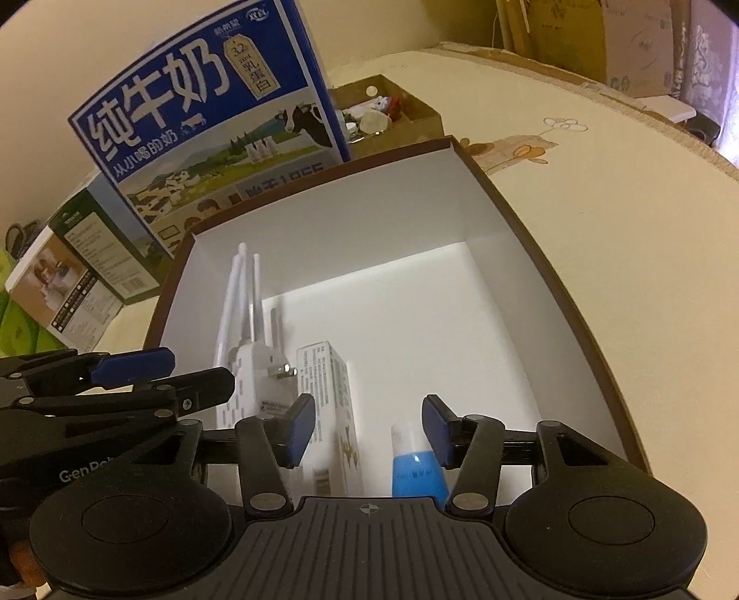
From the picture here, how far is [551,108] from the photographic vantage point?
47.1 centimetres

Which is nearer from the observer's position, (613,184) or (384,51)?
(613,184)

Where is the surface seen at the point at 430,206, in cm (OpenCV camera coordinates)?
(5.6, -10.2, 29.5)

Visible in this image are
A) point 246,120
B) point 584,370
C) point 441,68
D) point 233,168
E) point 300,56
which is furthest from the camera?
point 441,68

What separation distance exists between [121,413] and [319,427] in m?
0.14

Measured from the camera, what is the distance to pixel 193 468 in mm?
65

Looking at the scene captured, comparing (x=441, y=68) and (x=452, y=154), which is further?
(x=441, y=68)

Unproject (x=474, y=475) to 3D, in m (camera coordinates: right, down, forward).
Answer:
(0.023, 0.033, 0.066)

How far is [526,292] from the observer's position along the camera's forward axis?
0.623 feet

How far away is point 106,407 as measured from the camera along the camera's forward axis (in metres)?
0.09

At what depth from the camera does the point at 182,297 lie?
0.820 ft

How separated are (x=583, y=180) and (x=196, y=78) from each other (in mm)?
434

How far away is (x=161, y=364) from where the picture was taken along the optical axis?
0.17 meters

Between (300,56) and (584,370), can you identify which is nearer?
(584,370)

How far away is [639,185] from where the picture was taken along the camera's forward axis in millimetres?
321

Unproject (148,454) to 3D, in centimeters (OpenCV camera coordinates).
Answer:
(-5.4, 3.3, 6.7)

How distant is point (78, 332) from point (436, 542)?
0.59m

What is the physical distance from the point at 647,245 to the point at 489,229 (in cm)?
21.5

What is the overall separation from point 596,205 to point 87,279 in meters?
0.71

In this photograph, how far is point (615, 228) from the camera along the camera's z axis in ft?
0.97

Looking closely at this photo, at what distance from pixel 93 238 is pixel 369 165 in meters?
0.38

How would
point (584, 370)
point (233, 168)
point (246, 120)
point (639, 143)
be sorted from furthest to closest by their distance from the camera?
point (639, 143), point (233, 168), point (246, 120), point (584, 370)

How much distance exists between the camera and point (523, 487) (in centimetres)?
18.3
